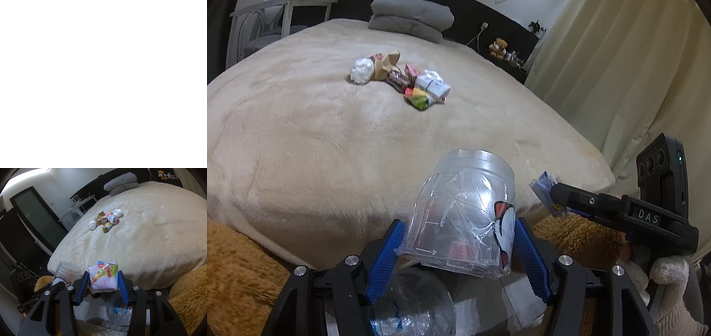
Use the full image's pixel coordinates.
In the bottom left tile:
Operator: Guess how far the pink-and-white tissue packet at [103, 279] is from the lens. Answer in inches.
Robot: Approx. 4.4 inches.
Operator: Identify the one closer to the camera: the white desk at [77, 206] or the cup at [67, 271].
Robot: The cup.
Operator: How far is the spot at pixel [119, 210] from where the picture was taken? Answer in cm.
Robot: Approx. 36.2 centimetres.
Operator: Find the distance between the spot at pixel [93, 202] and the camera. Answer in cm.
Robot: Approx. 181.0 centimetres.
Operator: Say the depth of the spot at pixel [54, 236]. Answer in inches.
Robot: Approx. 55.8 inches.
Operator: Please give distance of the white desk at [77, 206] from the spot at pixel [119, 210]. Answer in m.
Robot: Approx. 1.117 metres.
